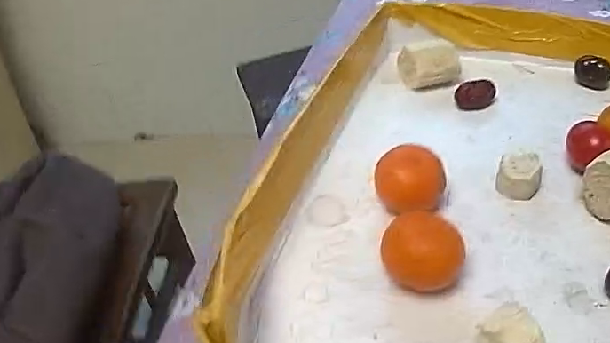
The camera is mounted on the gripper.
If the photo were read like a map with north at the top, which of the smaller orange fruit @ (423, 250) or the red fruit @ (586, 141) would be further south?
The smaller orange fruit.

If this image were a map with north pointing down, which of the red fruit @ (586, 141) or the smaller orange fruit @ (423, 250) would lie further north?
The smaller orange fruit.

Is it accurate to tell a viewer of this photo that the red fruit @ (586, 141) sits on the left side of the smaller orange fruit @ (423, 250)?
No.

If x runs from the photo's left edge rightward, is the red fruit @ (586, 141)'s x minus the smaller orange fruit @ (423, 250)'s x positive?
Yes.

